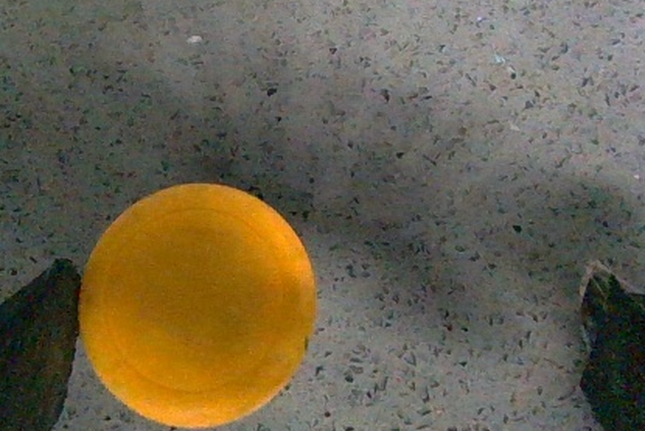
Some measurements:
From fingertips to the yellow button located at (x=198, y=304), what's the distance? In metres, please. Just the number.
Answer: 0.021
